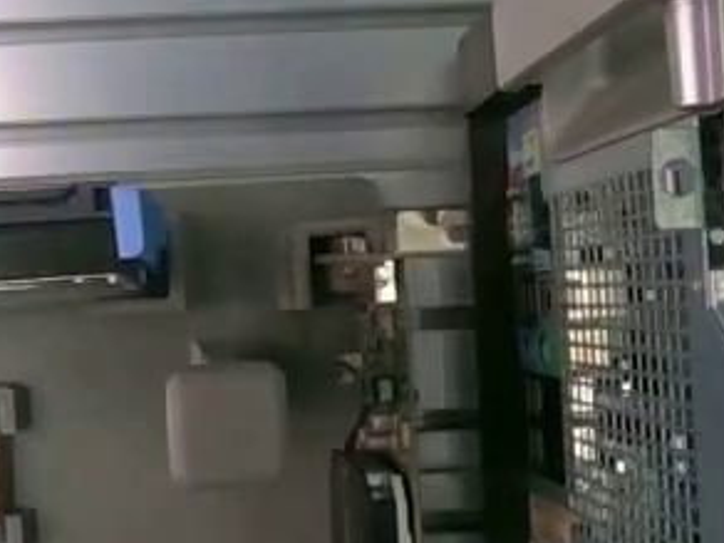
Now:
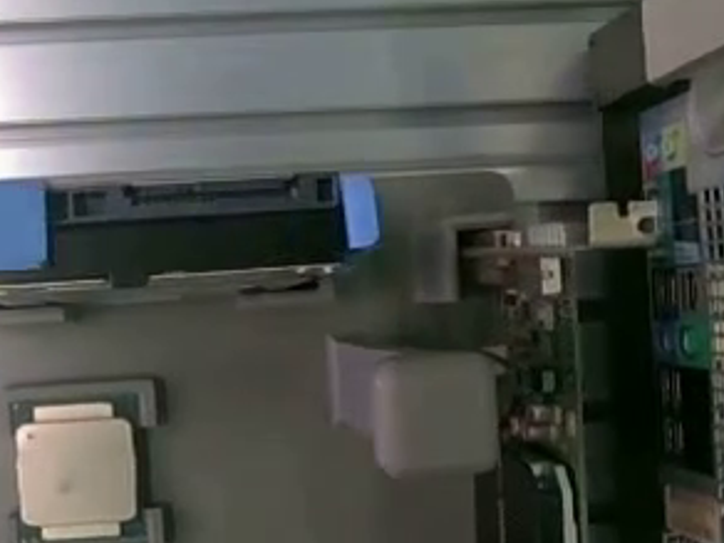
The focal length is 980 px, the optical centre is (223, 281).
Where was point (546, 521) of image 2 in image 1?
[380, 532]
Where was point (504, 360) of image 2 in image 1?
[355, 369]
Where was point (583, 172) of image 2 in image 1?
[455, 177]
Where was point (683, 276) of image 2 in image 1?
[539, 283]
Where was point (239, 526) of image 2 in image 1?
[102, 534]
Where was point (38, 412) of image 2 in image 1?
out of view
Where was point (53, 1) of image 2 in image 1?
out of view
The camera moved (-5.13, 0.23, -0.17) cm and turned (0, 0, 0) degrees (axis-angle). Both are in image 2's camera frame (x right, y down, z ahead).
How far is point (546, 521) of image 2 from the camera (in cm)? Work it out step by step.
Match in image 1: (380, 532)
Lens distortion: small
Without the rotation = (380, 532) rotated by (0, 0, 0) degrees = (380, 532)
Disparity in x = 380 - 546 = -166 px
Pixels from centre = 380 - 223 = 157 px
Depth = (focal length * move right - pixels from centre * move ahead) / disparity = (980 * (-5.13) - 157 * (-0.17)) / (-166) = (-5027.4 - (-26.69)) / (-166) = -5000.71 / (-166) = 30.1 cm
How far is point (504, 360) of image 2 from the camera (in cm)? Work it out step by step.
Match in image 1: (355, 369)
Lens distortion: small
Without the rotation = (355, 369) rotated by (0, 0, 0) degrees = (355, 369)
Disparity in x = 355 - 504 = -149 px
Pixels from centre = 355 - 223 = 132 px
Depth = (focal length * move right - pixels from centre * move ahead) / disparity = (980 * (-5.13) - 132 * (-0.17)) / (-149) = (-5027.4 - (-22.44)) / (-149) = -5004.96 / (-149) = 33.6 cm
